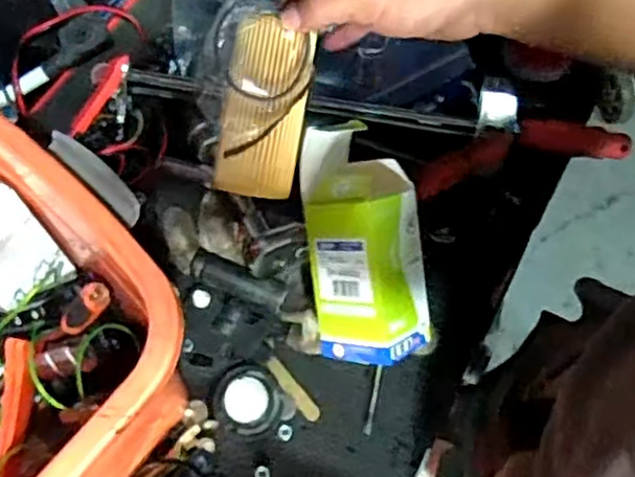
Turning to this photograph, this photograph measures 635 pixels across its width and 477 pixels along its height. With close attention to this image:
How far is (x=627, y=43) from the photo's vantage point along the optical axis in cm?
38.7

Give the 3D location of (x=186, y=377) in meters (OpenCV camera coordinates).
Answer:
(-0.102, 0.105, 0.539)

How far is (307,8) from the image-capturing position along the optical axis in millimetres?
384

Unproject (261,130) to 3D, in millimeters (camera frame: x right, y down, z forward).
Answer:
(-34, -64, 399)

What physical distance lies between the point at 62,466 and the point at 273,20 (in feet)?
0.87

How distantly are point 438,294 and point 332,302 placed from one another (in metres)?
0.12

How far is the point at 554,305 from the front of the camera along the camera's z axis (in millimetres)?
1560

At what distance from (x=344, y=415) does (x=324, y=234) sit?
0.15m

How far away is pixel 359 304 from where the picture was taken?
19.01 inches

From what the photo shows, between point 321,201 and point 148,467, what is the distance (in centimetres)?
23.0

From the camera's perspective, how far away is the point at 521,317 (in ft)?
5.00

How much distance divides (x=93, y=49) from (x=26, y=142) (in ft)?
0.88

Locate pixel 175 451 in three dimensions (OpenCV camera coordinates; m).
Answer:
(-0.106, 0.155, 0.522)

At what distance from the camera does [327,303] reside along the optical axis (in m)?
0.50

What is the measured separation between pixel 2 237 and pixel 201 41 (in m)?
0.27

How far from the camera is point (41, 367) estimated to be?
0.47 m

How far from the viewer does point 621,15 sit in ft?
1.24

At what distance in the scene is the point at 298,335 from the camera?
1.806 ft
